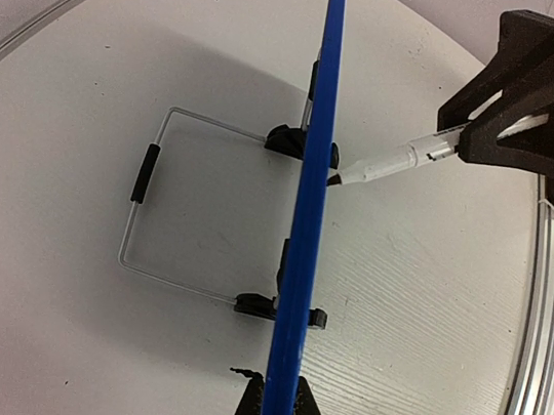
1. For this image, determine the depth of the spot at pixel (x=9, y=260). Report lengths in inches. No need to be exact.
9
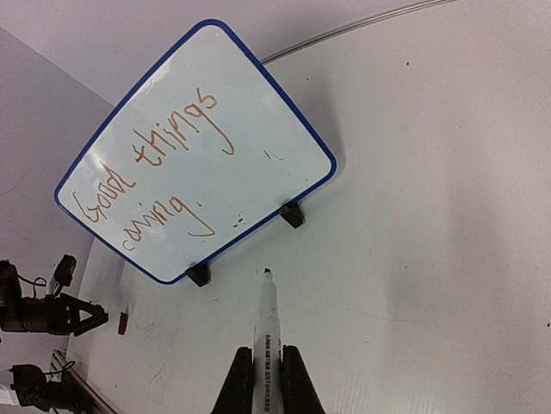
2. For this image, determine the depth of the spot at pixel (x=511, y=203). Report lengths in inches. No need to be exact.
8
